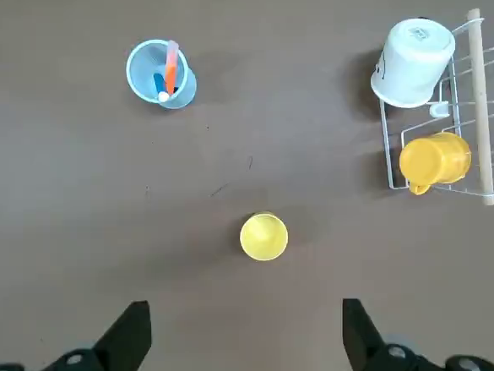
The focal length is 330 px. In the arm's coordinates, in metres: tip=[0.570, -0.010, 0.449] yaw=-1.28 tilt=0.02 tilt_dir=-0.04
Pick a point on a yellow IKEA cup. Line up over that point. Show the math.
Yellow IKEA cup: at (437, 159)
Where the gripper would land: (261, 193)
Error right in the picture ≈ 0.233 m
Error up in the picture ≈ 0.062 m
Picture right, in the arm's axes = (cos(yaw), sin(yaw)) = (cos(-1.28), sin(-1.28)) = (0.287, -0.958)
Picture up, in the arm's axes = (-sin(yaw), cos(yaw)) = (0.958, 0.287)
Move = error right * picture right + error up * picture up = 0.233 * (0.287, -0.958) + 0.062 * (0.958, 0.287) = (0.126, -0.205) m
Goal = tip + move = (0.570, -0.010) + (0.126, -0.205) = (0.696, -0.215) m
Length of the move = sqrt(0.126^2 + (-0.205)^2) = 0.241 m
Lined up before the move (within 0.02 m)? 0.241 >= 0.02, so no
